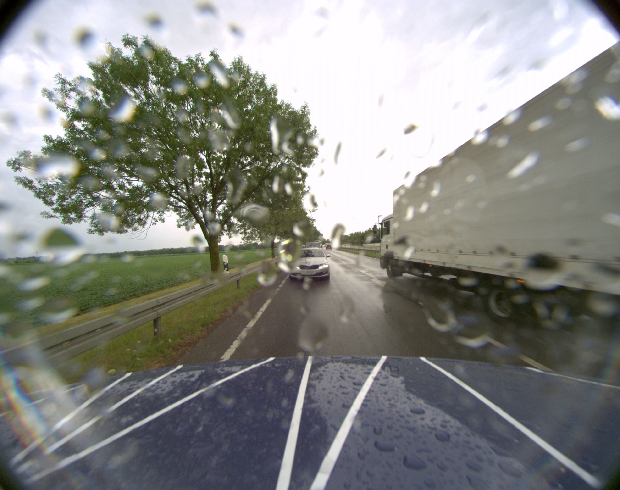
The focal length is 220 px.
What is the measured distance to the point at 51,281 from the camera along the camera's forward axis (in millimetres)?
26424

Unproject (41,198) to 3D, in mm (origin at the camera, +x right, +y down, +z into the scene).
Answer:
(-10173, -1854, 8216)

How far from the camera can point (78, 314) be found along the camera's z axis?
35.8ft

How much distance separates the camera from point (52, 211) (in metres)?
9.16

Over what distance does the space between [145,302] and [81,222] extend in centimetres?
468

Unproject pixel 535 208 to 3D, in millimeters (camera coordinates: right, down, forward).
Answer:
(3062, -526, 2971)

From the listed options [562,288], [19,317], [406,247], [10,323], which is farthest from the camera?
[19,317]

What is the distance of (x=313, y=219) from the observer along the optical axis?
37.0 m

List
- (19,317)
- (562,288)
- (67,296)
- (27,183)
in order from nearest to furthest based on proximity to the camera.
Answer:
(562,288) → (27,183) → (19,317) → (67,296)

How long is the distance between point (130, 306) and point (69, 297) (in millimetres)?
7452

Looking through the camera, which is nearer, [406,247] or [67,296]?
[406,247]

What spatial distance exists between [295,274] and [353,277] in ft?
9.98

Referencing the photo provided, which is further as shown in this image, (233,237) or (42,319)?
(233,237)

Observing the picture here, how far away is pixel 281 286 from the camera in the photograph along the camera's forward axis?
8.84m

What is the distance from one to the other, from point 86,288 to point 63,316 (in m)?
8.85

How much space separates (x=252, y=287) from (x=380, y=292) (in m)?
4.60

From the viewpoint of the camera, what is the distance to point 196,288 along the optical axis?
549 inches

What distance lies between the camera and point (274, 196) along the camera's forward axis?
17.9 meters

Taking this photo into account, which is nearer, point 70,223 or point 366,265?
point 70,223

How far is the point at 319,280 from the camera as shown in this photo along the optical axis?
945 cm

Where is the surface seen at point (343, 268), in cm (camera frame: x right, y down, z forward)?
(222, 140, 1477)

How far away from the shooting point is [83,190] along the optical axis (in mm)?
7877

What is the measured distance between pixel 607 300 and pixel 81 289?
85.3 feet
